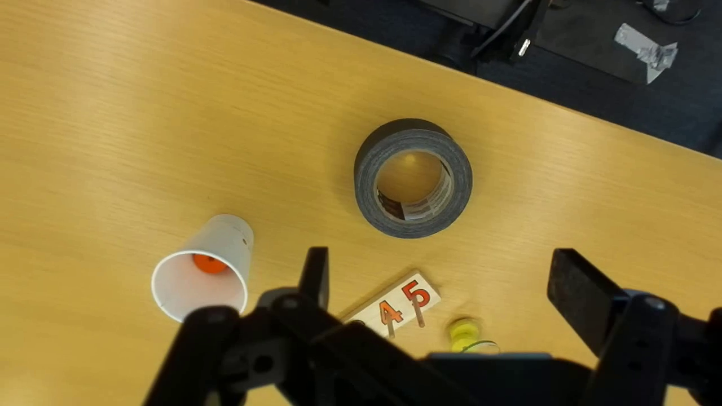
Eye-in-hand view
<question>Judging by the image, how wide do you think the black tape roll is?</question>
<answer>~4.7 inches</answer>
